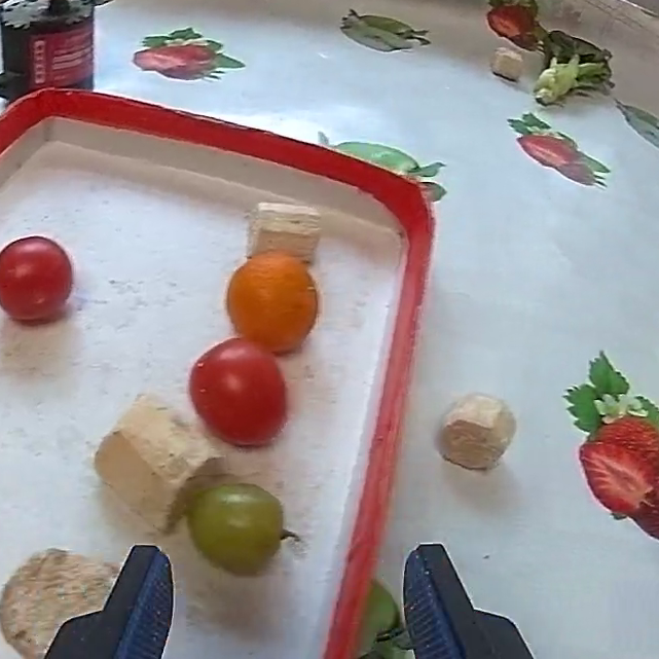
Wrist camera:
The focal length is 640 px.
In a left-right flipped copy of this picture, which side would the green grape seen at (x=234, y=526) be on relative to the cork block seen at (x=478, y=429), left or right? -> right
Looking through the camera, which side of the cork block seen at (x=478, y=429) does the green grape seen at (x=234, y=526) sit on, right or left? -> left
